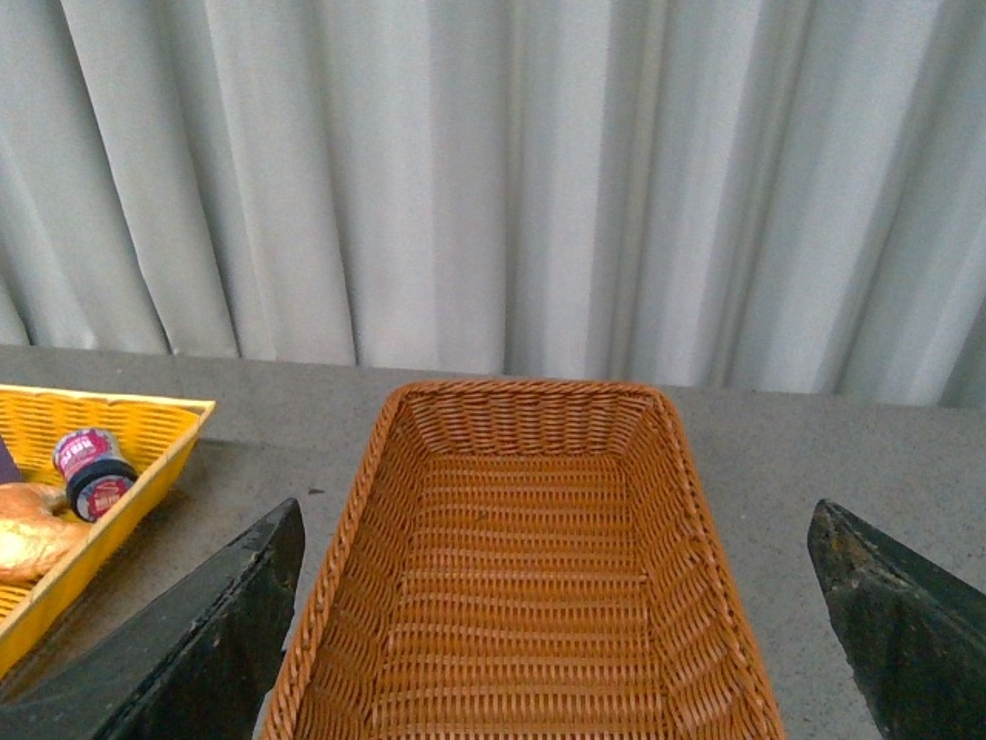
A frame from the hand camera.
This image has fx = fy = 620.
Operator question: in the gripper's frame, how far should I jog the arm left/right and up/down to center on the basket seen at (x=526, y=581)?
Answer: right: 1.4 cm, then down: 26.7 cm
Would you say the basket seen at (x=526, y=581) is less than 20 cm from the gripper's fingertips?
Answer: nope
